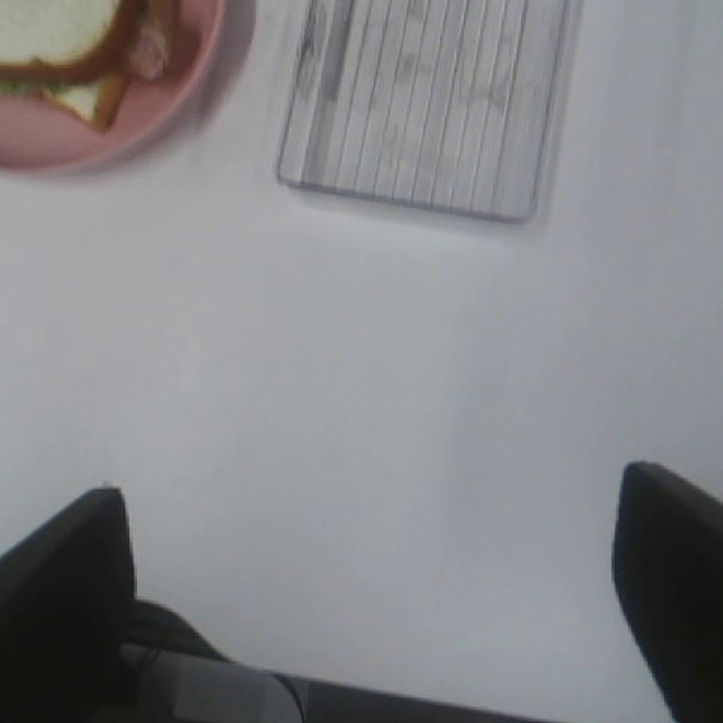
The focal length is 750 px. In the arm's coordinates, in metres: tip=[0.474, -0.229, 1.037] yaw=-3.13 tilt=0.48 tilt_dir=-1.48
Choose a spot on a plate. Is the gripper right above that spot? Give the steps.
Plate: pixel (12, 134)
Where the gripper would land: (367, 453)
Error right in the image ≈ -0.194 m
Error up in the image ≈ 0.172 m
Image right, in the arm's axes = (cos(yaw), sin(yaw)) = (cos(-3.13), sin(-3.13)) = (-1.000, -0.012)
Image up, in the arm's axes = (-sin(yaw), cos(yaw)) = (0.012, -1.000)
Move = error right × image right + error up × image up = -0.194 × (-1.000, -0.012) + 0.172 × (0.012, -1.000) = (0.196, -0.170) m
Target = tip + move = (0.474, -0.229) + (0.196, -0.170) = (0.670, -0.399) m
Length of the move = √(0.196² + (-0.170)²) = 0.259 m
Lined up (within 0.02 m)? 0.259 ≥ 0.02, so no
